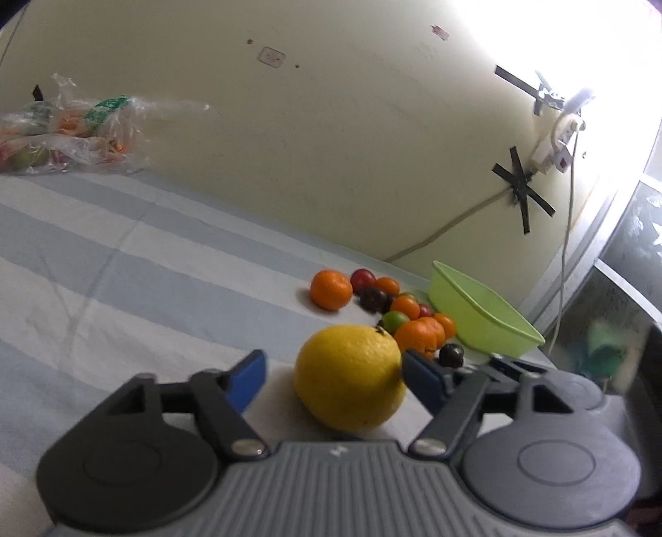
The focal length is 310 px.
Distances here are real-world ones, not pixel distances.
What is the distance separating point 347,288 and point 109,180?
1.042 ft

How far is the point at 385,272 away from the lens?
1.629ft

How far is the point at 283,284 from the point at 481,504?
0.271 meters

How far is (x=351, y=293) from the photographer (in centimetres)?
29.2

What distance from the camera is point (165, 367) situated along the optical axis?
14.9cm

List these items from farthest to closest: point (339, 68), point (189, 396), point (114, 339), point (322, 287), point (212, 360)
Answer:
point (339, 68), point (322, 287), point (212, 360), point (114, 339), point (189, 396)

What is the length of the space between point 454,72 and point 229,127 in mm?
369

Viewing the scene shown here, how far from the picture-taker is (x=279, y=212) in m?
0.474

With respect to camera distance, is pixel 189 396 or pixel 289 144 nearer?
pixel 189 396

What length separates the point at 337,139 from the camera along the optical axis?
1.419 feet

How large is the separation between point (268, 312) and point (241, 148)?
0.287m

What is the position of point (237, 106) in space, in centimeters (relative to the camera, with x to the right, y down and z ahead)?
(-14.6, -25.0, 37.3)

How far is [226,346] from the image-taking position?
0.190 m

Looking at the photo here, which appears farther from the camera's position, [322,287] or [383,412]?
[322,287]

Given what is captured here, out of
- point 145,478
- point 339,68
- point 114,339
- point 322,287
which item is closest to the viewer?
point 145,478

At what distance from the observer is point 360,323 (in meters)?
0.302

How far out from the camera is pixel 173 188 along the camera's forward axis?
0.368 metres

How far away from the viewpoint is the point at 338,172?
1.511 ft

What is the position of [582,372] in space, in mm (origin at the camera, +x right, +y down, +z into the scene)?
(608, 228, 571)

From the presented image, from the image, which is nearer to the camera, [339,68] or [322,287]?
[322,287]

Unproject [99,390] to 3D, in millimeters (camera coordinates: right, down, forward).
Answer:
(-119, 54, 111)

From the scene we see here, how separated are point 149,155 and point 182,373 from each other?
0.376 m

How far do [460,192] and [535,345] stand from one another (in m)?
0.300
